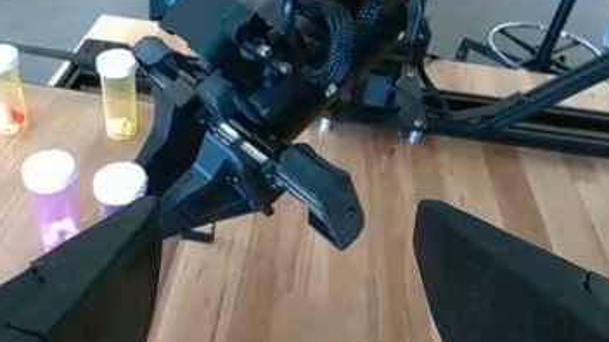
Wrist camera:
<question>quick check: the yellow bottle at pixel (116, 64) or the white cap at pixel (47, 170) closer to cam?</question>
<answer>white cap</answer>
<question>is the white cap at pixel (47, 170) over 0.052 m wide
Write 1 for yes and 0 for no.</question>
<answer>0</answer>
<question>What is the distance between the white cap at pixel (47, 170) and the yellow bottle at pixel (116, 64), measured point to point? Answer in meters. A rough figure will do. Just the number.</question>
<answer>0.10</answer>
